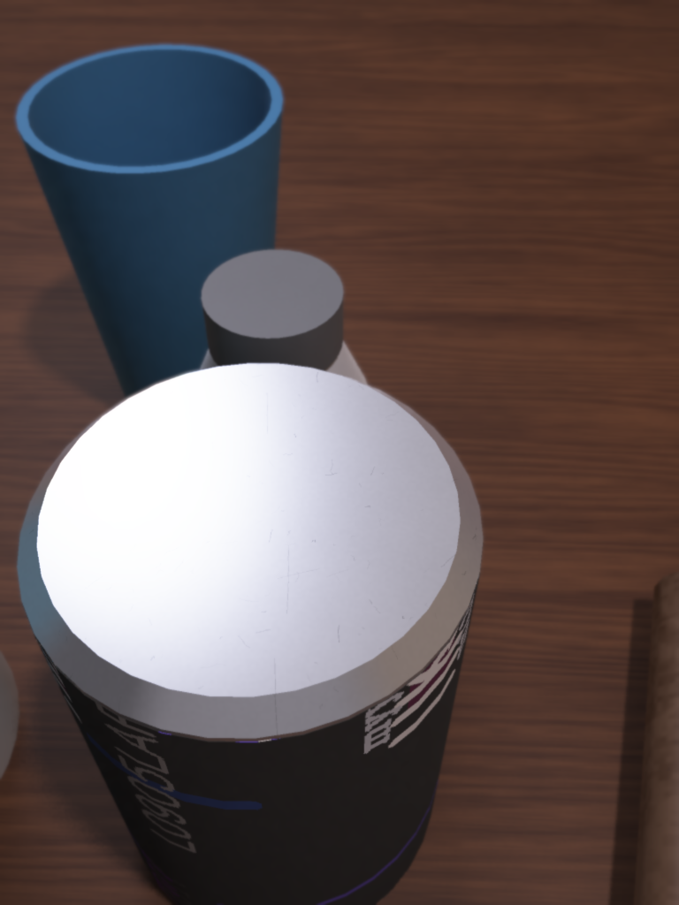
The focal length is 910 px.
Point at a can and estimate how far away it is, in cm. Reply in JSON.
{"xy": [259, 626], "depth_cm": 12.8}
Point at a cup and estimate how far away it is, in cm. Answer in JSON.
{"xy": [156, 212], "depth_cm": 22.7}
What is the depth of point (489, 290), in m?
0.356
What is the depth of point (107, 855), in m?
0.213
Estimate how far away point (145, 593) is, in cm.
13.2
